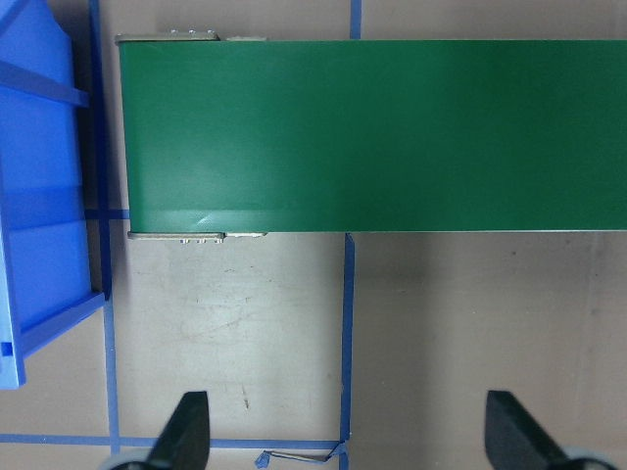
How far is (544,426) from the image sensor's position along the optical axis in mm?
469

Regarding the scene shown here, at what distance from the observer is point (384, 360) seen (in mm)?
459

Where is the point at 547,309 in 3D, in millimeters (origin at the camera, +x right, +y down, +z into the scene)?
(229, 73, 451)

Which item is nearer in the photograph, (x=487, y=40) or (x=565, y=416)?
(x=487, y=40)

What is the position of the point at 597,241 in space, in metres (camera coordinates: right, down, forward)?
(0.273, 0.004, 0.441)

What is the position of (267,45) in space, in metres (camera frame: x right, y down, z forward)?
(-0.037, -0.149, 0.354)

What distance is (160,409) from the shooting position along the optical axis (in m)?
0.467

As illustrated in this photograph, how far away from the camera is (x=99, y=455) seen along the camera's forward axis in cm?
47.4

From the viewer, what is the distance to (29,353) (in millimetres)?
336

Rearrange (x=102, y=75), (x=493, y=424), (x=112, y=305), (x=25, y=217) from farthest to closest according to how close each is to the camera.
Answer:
(x=112, y=305) → (x=102, y=75) → (x=25, y=217) → (x=493, y=424)

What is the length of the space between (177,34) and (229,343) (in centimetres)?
28.5

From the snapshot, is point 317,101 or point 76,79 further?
point 76,79

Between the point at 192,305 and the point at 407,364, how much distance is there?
224mm

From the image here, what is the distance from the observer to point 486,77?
0.359 metres

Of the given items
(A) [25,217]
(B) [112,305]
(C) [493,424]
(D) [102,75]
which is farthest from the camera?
(B) [112,305]

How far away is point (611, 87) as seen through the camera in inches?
14.12

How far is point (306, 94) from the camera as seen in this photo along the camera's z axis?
36.0 cm

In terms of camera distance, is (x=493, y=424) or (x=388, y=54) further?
(x=388, y=54)

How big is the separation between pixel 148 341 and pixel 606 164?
445 mm

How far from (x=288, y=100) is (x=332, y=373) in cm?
27.0

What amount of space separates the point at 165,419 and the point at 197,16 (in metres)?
0.397

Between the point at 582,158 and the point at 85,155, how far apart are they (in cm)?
43.9

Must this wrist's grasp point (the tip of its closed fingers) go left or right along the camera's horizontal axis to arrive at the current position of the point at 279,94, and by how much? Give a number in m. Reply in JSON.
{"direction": "left", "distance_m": 0.041}

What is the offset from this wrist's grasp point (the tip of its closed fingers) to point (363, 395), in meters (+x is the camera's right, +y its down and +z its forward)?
(0.036, 0.104, 0.304)

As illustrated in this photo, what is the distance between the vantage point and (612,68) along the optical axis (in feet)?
1.171

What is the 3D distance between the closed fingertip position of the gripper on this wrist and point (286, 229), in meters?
0.226

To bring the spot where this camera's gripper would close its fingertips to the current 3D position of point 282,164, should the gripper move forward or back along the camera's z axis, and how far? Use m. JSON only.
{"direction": "forward", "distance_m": 0.208}
